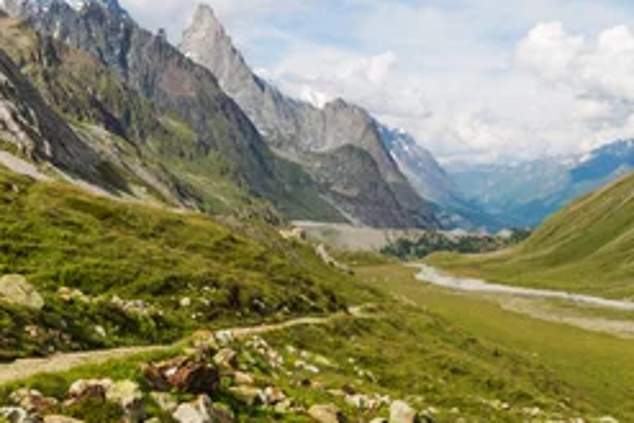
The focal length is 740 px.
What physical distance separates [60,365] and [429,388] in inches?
1084

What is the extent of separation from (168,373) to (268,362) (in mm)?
13446

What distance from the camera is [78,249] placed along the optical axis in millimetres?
57949

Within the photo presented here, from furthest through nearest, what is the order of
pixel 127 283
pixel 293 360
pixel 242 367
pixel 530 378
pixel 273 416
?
pixel 530 378, pixel 127 283, pixel 293 360, pixel 242 367, pixel 273 416

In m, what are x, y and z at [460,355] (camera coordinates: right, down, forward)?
(14.23, 14.04, 70.67)

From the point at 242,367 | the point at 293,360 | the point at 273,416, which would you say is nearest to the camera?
the point at 273,416

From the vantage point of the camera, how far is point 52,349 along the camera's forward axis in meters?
35.8

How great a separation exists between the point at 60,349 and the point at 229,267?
38810 mm

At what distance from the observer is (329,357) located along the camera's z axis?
51327mm

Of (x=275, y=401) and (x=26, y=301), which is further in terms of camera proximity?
(x=26, y=301)

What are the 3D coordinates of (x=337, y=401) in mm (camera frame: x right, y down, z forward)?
(1167, 9153, 35716)

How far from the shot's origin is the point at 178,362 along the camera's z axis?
27.6m

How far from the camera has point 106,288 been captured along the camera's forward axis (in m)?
51.7

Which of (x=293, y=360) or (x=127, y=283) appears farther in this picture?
(x=127, y=283)

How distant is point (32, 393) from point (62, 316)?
58.2 ft

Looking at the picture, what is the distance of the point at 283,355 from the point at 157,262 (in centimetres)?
2074

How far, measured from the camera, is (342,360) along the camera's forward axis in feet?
171

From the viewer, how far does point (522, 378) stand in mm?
69632

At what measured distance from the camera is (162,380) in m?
26.4

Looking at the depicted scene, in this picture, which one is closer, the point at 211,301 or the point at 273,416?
the point at 273,416

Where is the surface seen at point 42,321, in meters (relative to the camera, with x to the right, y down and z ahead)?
(-12.86, 5.31, 37.38)

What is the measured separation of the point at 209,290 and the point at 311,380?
21.0 m

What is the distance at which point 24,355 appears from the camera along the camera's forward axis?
1307 inches
